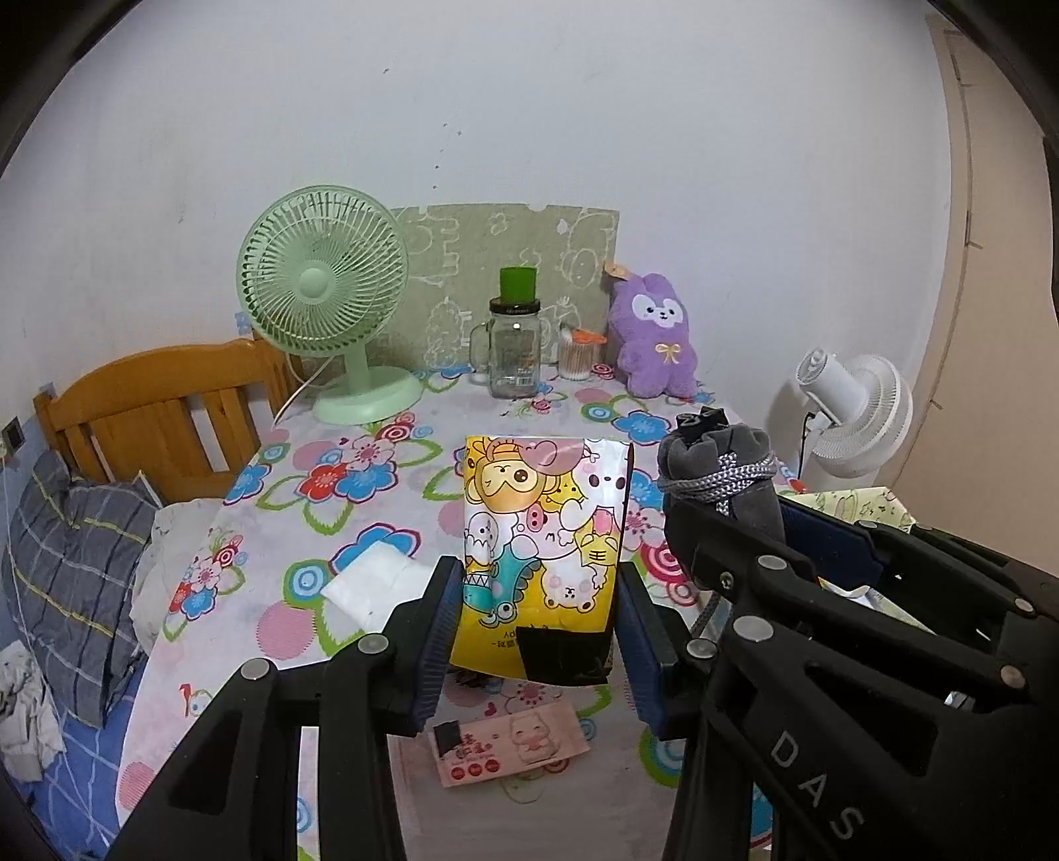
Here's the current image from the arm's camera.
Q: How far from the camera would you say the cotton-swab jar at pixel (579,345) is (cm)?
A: approx. 62.1 cm
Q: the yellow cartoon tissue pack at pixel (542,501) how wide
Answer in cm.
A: approx. 4.2 cm
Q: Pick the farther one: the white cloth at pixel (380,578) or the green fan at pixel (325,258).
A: the green fan
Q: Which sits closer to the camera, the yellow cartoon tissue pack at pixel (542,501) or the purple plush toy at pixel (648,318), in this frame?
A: the yellow cartoon tissue pack
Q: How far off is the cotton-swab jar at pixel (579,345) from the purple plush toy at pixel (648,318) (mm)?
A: approx. 120 mm
